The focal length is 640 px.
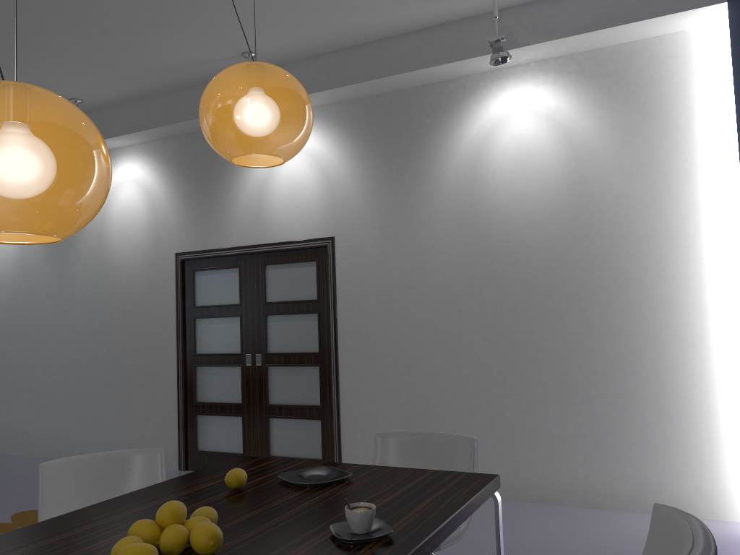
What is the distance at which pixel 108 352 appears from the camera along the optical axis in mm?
6520

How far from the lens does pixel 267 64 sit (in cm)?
195

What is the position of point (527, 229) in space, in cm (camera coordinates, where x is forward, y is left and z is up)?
(468, -115, 35)

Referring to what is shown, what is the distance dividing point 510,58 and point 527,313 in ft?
5.83

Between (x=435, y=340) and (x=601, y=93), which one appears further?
(x=435, y=340)

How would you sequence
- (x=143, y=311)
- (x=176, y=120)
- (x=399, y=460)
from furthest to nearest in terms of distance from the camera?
(x=143, y=311)
(x=176, y=120)
(x=399, y=460)

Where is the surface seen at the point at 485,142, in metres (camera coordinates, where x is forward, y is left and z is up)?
(4.85, -0.88, 1.02)

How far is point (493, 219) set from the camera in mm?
4798

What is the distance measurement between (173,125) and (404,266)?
2.58m

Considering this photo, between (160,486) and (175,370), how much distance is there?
13.2 feet

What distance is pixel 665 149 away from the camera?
4296 mm

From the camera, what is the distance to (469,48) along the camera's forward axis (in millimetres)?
4629

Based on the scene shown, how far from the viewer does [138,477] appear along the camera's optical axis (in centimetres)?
284

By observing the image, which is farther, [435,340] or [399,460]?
[435,340]

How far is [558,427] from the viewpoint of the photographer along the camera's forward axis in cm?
452

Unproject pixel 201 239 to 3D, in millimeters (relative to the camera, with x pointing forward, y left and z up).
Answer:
(6044, 1584, 358)

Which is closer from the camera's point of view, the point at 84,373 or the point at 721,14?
the point at 721,14

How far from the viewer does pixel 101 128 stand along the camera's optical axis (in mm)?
6281

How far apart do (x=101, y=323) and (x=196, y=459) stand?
1781 mm

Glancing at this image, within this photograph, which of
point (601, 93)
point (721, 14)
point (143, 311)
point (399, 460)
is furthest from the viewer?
point (143, 311)

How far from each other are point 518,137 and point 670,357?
1869 millimetres

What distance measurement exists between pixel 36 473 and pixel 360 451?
3272mm

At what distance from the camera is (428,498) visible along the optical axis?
1.99m
